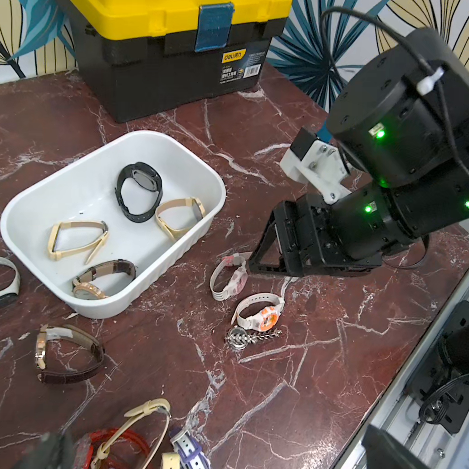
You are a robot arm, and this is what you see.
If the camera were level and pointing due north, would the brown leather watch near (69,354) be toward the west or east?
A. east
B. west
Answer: B
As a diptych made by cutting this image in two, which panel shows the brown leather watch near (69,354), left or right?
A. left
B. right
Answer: A
